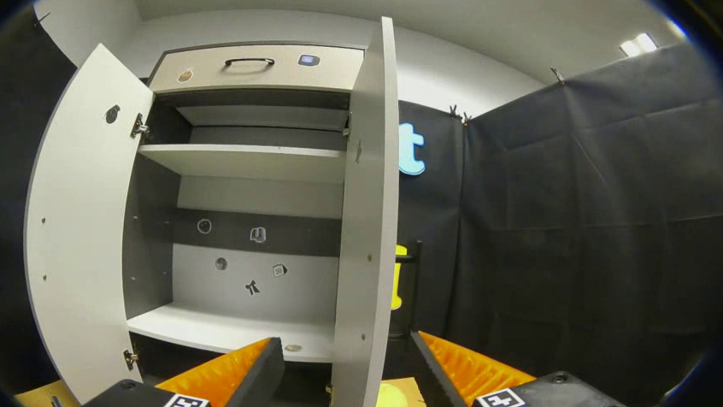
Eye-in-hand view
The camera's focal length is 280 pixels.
hey which is further back, the point at (508, 131) or the point at (249, 174)
(A) the point at (508, 131)
(B) the point at (249, 174)
A
How far is the point at (385, 144) from the point at (250, 315)?
(A) 19.6 centimeters
(B) 10.4 centimeters
(C) 70.2 centimeters
(D) 37.1 centimeters
C
By how much does the camera's distance to the point at (139, 50) exceed its distance to the point at (250, 315)?
(A) 81.3 centimeters
(B) 153.8 centimeters
(C) 290.7 centimeters
(D) 43.0 centimeters
A
Would you say the point at (385, 144) is behind the point at (187, 35), depth-wise, from the camera's view?
(A) Yes
(B) No
B
